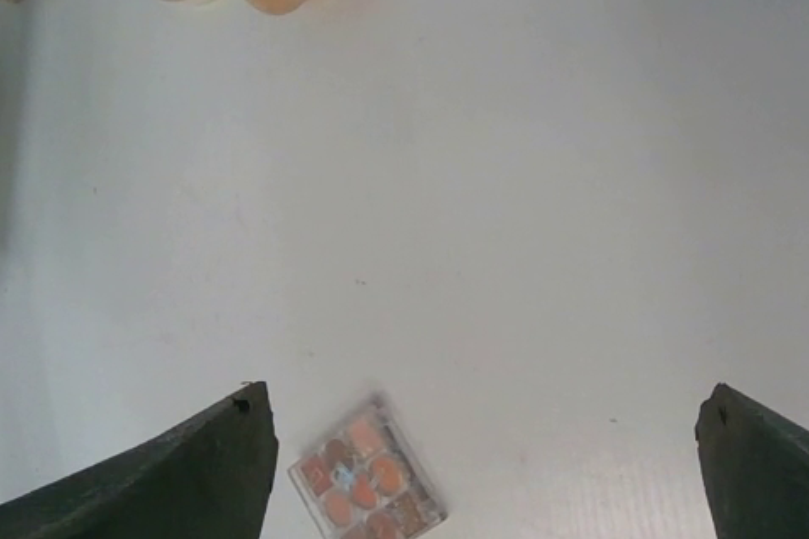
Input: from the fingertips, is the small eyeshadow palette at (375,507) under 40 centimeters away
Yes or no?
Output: Yes
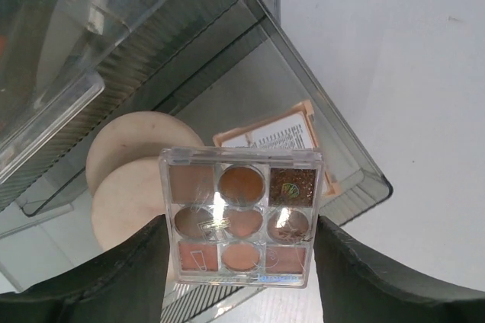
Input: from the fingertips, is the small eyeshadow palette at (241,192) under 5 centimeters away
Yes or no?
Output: Yes
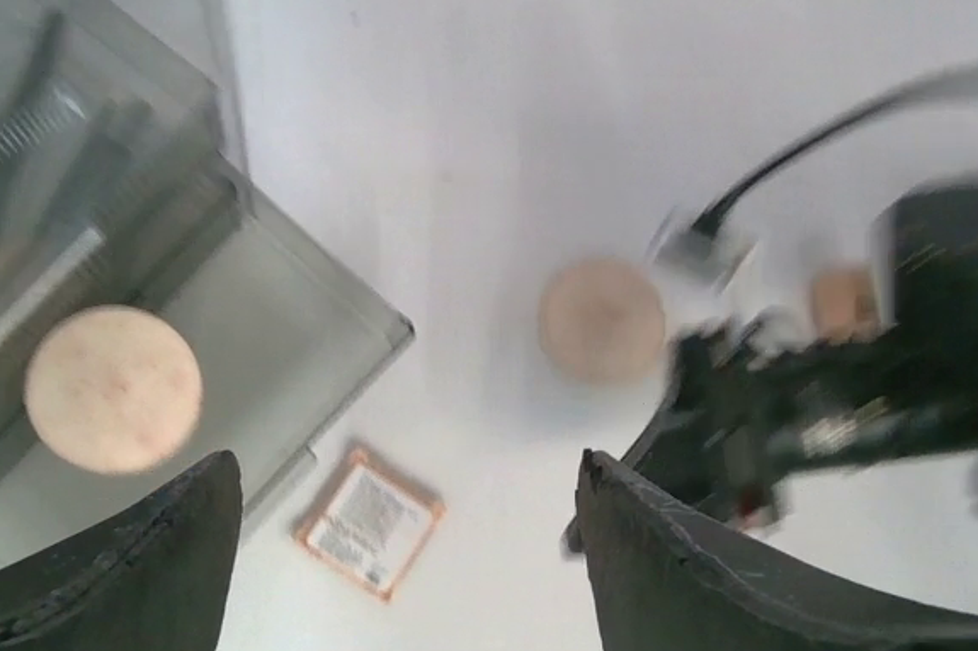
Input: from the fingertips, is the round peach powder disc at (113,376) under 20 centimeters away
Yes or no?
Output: No
